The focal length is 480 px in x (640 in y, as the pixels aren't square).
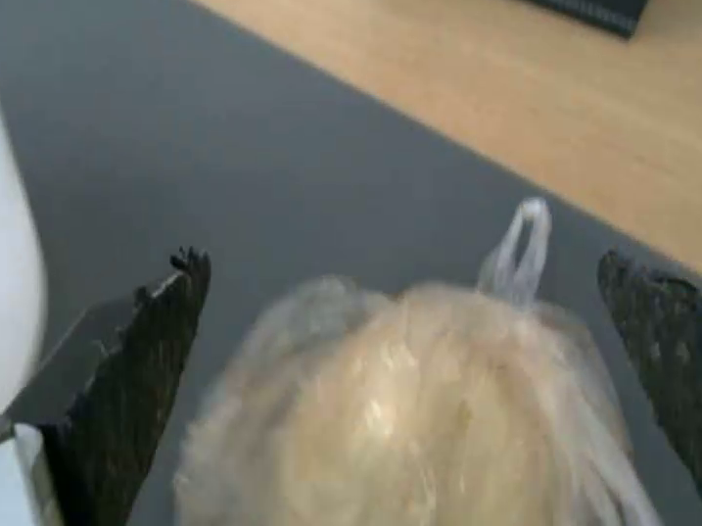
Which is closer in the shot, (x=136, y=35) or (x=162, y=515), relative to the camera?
(x=162, y=515)

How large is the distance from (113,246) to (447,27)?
8.67 inches

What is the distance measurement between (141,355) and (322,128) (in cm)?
17.1

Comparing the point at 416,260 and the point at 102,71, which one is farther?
the point at 102,71

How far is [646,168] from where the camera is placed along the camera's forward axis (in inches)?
8.97

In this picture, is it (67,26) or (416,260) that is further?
(67,26)

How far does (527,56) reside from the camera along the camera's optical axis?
286 mm

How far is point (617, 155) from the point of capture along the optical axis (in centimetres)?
23.4

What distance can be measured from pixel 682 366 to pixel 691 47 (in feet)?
0.89

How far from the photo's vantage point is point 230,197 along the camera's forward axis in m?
0.22

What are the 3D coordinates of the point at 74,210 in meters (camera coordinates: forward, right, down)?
(0.219, -0.125, -0.018)

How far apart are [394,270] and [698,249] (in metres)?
0.13

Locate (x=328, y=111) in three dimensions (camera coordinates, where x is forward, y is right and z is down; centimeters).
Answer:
(25.6, -1.2, -6.1)

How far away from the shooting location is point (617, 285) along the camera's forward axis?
117 mm

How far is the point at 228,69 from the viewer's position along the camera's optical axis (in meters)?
0.28

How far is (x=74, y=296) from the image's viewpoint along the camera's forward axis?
193 mm

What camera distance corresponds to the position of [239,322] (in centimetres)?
18.4
